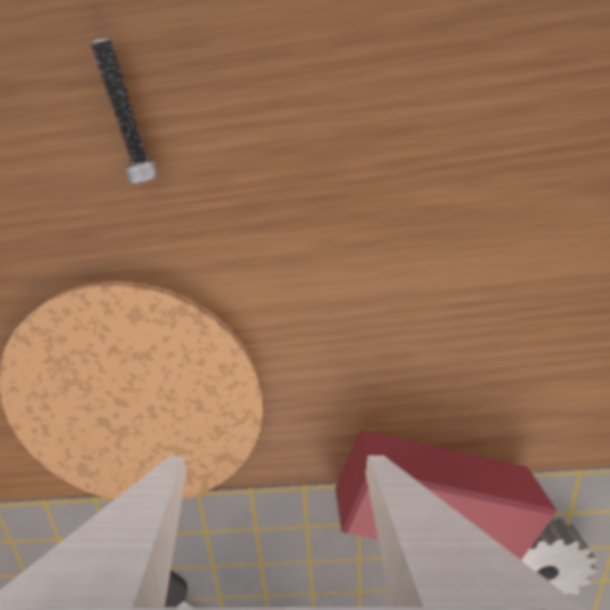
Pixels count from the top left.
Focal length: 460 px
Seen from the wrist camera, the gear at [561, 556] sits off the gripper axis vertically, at 3 in down.
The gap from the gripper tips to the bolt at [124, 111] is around 4 in.
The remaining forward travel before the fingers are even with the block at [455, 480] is 1 in.
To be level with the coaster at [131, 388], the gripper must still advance 2 in.
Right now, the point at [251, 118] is 4 in from the gripper tips.
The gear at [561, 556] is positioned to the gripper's right.
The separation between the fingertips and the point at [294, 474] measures 3 in.
